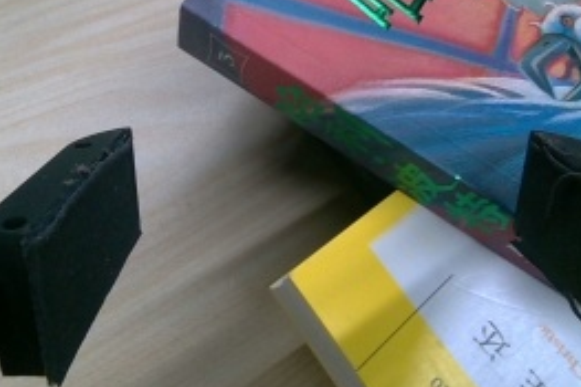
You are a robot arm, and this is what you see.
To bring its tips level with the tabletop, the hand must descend 5 cm.
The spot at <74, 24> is 0 cm above the tabletop.
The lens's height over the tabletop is 15 cm.
